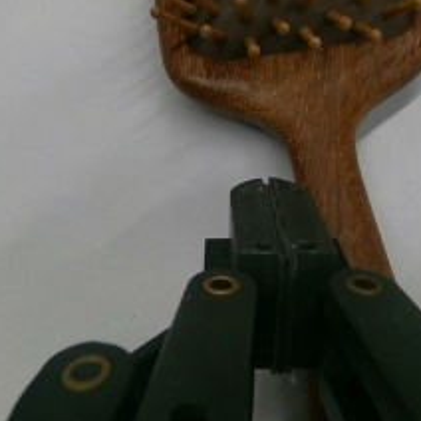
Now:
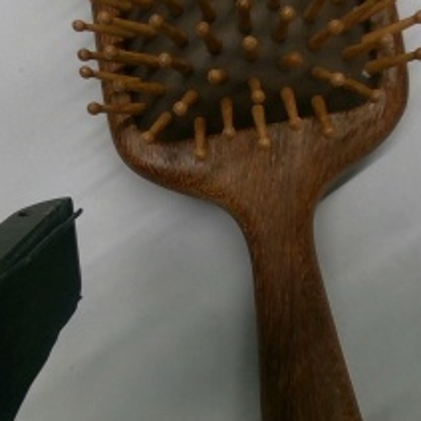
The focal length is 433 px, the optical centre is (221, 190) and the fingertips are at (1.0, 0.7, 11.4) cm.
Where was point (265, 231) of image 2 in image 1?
[310, 138]
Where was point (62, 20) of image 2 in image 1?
out of view
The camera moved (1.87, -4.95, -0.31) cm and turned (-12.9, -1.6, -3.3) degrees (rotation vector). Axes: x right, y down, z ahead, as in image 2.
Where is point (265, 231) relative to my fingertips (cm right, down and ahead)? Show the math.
Same point in image 1: (310, 138)
Lens distortion: small
Corrected for the turn = (310, 138) rotated by (12.9, 1.6, 3.3) degrees = (334, 40)
Parallax in y = 40 − 231 = -191 px
Pixels from centre = 40 − 190 = -150 px
Depth = (focal length × move down − pixels from centre × move ahead) ÷ parallax = (433 × (-4.95) − (-150) × (-0.31)) ÷ (-191) = (-2143.35 − 46.5) ÷ (-191) = -2189.85 ÷ (-191) = 11.5 cm
Right of the camera = (x − centre x) × depth ÷ focal length = (265 − 221) × 11.5 ÷ 433 = 1.2 cm
Down from the camera = (y − centre y) × depth ÷ focal length = (231 − 190) × 11.5 ÷ 433 = 1.1 cm
Offset = (right, down, depth) − fingertips = (1.2, 1.1, 11.5) − (1.0, 0.7, 11.4) = (0.2, 0.4, 0.1) cm
Between the fingers? yes
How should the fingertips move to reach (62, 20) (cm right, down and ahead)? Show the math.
Same point in image 1: out of view, so can't triangulate
Estimated depth ≈ 13.9 cm
Right of the camera = (x − centre x) × depth ÷ focal length = (62 − 221) × 13.9 ÷ 433 = -5.1 cm
Down from the camera = (y − centre y) × depth ÷ focal length = (20 − 190) × 13.9 ÷ 433 = -5.5 cm
Offset = (right, down, depth) − fingertips = (-5.1, -5.5, 13.9) − (1.0, 0.7, 11.4) = (-6.1, -6.2, 2.5) cm
Between the fingers? no
